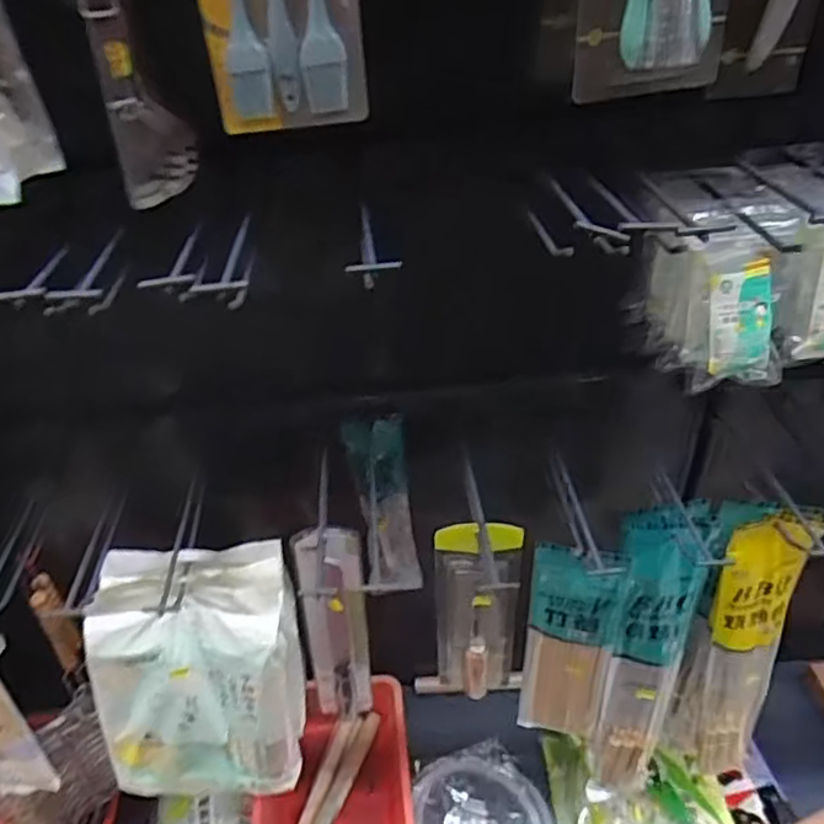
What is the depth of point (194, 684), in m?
0.806
